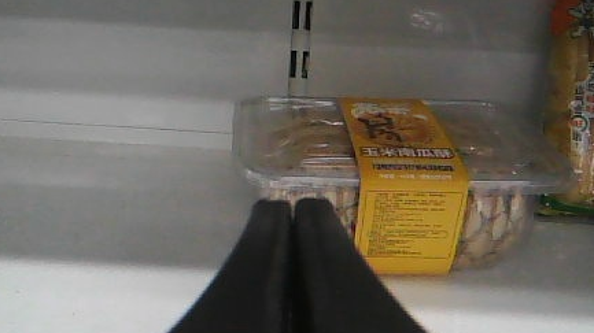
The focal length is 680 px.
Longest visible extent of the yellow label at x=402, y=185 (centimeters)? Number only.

14.4

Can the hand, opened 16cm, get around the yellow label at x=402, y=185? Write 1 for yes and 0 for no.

1

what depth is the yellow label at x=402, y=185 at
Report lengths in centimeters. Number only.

44.6

